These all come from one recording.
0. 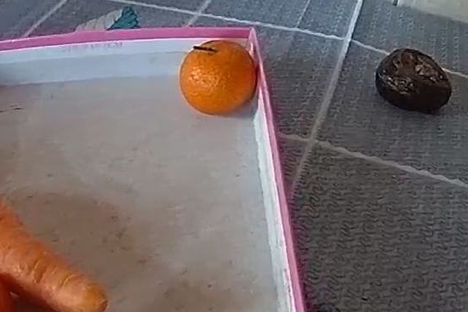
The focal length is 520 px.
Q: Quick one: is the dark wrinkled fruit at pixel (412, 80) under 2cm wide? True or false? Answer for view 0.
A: false
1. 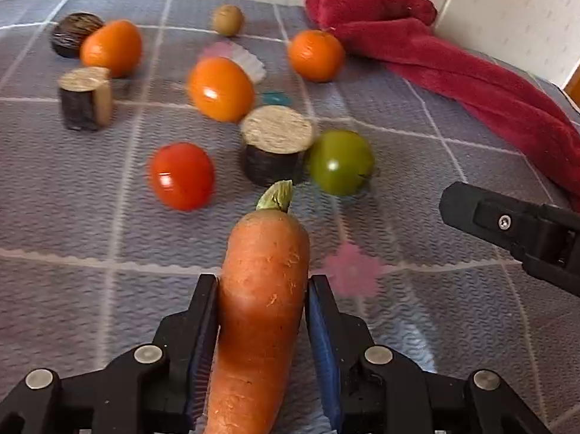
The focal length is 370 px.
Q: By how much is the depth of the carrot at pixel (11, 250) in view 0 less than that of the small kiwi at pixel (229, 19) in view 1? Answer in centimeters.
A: 8.7cm
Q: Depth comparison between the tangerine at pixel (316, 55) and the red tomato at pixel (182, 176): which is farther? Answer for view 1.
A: the tangerine
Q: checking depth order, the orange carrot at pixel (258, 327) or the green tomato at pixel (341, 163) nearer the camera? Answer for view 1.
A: the orange carrot
